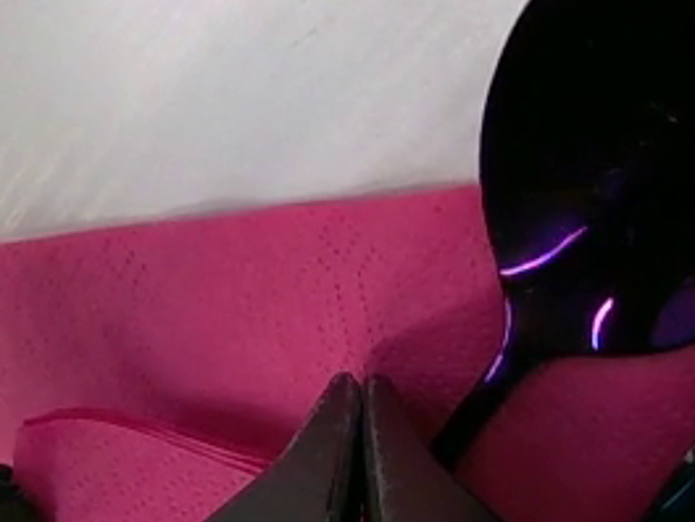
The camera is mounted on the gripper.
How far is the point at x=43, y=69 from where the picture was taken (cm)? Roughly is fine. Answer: 18 centimeters
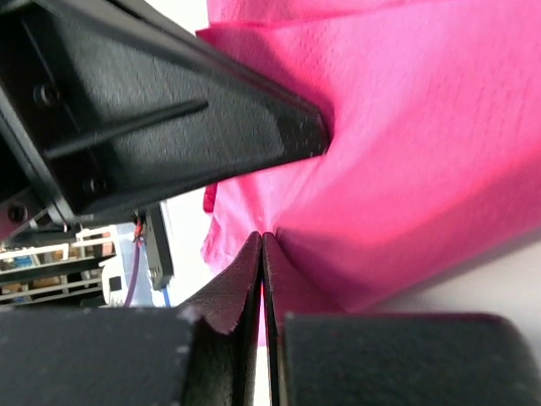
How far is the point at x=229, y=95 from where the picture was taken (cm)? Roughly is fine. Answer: 11 centimeters
